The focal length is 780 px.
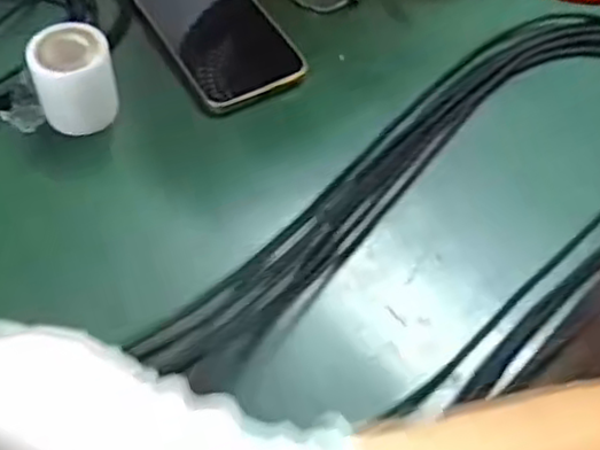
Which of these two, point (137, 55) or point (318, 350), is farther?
point (137, 55)

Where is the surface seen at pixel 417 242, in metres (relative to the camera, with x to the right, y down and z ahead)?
(0.068, 0.010, 0.465)

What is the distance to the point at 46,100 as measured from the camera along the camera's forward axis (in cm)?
48.4

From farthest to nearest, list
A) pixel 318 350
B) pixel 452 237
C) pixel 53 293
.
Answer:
pixel 53 293
pixel 452 237
pixel 318 350

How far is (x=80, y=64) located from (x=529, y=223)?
0.939ft

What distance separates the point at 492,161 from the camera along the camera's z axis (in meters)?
0.499

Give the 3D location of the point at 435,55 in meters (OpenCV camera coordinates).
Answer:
(0.093, -0.118, 0.553)

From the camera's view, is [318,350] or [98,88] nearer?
[318,350]

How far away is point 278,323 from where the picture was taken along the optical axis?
0.429 meters

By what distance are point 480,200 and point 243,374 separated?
182 mm

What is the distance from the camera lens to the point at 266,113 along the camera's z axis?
1.750ft

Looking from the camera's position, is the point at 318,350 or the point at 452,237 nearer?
the point at 318,350

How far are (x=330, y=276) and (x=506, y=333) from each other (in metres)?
0.100

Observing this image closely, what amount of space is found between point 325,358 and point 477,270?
0.105 m

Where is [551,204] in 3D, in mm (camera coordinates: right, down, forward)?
(149, -12, 480)

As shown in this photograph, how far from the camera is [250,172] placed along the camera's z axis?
536 millimetres

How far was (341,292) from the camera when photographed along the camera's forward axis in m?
0.447

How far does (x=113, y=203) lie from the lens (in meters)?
0.527

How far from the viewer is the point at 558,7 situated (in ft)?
1.917

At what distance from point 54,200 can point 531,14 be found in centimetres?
36.1

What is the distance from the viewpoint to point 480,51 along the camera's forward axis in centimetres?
54.7

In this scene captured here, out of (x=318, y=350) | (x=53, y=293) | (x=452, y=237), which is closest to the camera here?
(x=318, y=350)

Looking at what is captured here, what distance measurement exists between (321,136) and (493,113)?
114 millimetres
